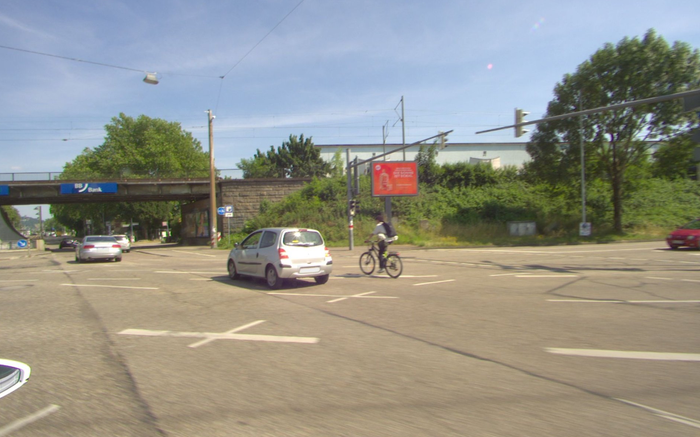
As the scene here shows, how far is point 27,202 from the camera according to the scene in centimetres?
4266

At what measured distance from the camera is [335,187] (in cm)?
3310

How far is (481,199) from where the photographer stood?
3362 cm

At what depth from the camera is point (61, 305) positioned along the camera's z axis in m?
6.64

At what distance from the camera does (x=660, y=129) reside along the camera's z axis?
27194 millimetres

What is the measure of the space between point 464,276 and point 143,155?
69.0 metres

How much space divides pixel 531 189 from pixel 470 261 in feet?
82.6

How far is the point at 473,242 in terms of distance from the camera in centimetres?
2458

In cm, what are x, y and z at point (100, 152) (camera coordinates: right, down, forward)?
(-4733, -1208, 6922)

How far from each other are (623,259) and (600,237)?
14054mm

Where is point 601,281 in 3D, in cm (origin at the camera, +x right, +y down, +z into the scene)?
(646, 157, 927)

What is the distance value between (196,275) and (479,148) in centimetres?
6283

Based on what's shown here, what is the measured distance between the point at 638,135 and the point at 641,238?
747 cm

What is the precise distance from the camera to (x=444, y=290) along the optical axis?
8400 mm

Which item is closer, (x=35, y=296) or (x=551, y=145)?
(x=35, y=296)

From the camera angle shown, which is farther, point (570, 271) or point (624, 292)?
point (570, 271)

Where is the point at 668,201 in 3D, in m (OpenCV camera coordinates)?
(29.12, -1.49, 33.16)

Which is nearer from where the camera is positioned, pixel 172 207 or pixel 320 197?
pixel 320 197

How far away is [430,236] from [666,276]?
653 inches

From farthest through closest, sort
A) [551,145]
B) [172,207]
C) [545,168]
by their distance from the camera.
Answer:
[172,207], [545,168], [551,145]

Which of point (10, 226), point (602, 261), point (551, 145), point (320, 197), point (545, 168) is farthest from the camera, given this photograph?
point (10, 226)

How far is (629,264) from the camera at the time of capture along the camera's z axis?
495 inches

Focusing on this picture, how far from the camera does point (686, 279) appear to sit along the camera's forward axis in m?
9.34
